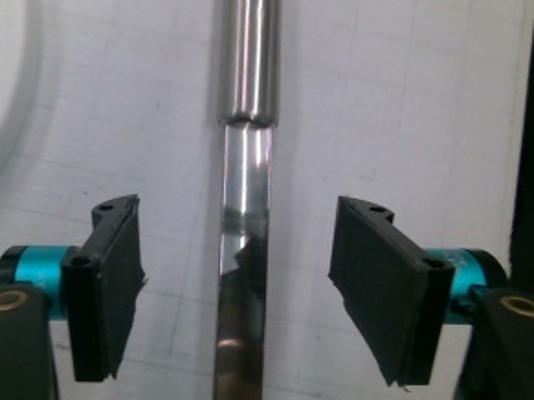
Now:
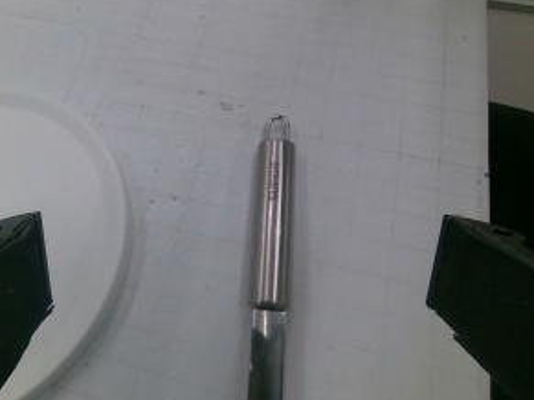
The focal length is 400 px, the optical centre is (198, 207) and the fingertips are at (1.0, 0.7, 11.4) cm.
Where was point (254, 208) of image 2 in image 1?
out of view
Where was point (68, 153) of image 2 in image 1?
out of view
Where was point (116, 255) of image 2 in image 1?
[14, 56]
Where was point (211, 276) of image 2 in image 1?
[163, 88]
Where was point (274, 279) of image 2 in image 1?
[254, 91]
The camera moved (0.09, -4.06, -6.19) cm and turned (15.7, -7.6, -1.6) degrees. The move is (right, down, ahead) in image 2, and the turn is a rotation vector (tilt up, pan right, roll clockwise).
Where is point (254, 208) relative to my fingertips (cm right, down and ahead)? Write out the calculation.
Match in image 1: out of view, so can't triangulate
Depth by eye ≈ 23.5 cm
Right of the camera = (x − centre x) × depth / focal length = (254 − 198) × 23.5 / 400 = 3.3 cm
Down from the camera = (y − centre y) × depth / focal length = (208 − 207) × 23.5 / 400 = 0.1 cm
From the fingertips = (right, down, depth) − fingertips = (3.3, 0.1, 23.5) − (1.0, 0.7, 11.4) = (2.3, -0.6, 12.1) cm
Between the fingers? no
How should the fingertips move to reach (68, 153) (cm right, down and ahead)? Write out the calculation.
Match in image 1: out of view, so can't triangulate
Depth by eye ≈ 24.8 cm
Right of the camera = (x − centre x) × depth / focal length = (68 − 198) × 24.8 / 400 = -8.1 cm
Down from the camera = (y − centre y) × depth / focal length = (153 − 207) × 24.8 / 400 = -3.3 cm
From the fingertips = (right, down, depth) − fingertips = (-8.1, -3.3, 24.8) − (1.0, 0.7, 11.4) = (-9.1, -4.0, 13.4) cm
Between the fingers? no
